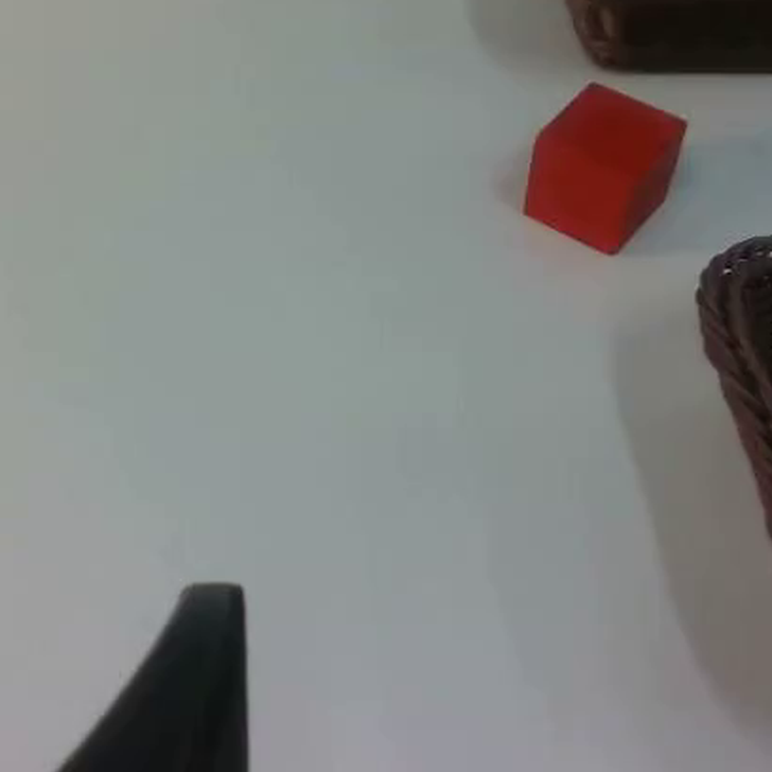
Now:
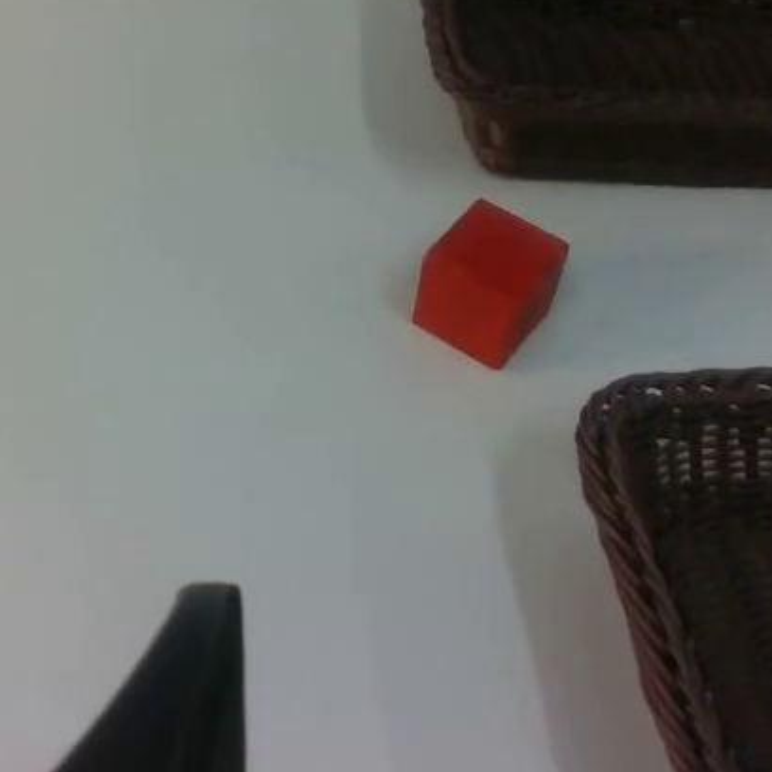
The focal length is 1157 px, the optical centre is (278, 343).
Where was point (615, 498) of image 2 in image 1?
[739, 353]
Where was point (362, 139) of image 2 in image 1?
[470, 42]
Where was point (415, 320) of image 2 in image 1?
[526, 211]
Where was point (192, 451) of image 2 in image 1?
[308, 336]
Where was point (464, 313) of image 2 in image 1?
[578, 195]
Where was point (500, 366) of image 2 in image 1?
[616, 251]
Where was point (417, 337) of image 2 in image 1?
[528, 229]
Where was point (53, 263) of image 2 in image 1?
[169, 169]
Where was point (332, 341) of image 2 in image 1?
[443, 232]
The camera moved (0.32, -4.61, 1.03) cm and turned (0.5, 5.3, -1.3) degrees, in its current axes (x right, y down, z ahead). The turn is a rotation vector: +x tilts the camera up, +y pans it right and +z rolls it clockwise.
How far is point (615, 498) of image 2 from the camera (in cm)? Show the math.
Match in image 1: (739, 353)
Lens distortion: small
With the camera's turn undone = (739, 353) rotated by (-0.5, -5.3, 1.3) degrees = (619, 372)
Parallax in y = 372 - 498 = -126 px
Pixels from centre = 372 - 343 = 29 px
Depth = (focal length × move down - pixels from centre × move ahead) / parallax = (1157 × (-4.61) - 29 × 1.03) / (-126) = (-5333.77 - 29.87) / (-126) = -5363.64 / (-126) = 42.6 cm
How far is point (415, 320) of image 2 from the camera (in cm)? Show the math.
Match in image 1: (526, 211)
Lens distortion: small
With the camera's turn undone = (526, 211) rotated by (-0.5, -5.3, 1.3) degrees = (419, 228)
Parallax in y = 228 - 320 = -92 px
Pixels from centre = 228 - 343 = -115 px
Depth = (focal length × move down - pixels from centre × move ahead) / parallax = (1157 × (-4.61) - (-115) × 1.03) / (-92) = (-5333.77 - (-118.45)) / (-92) = -5215.32 / (-92) = 56.7 cm
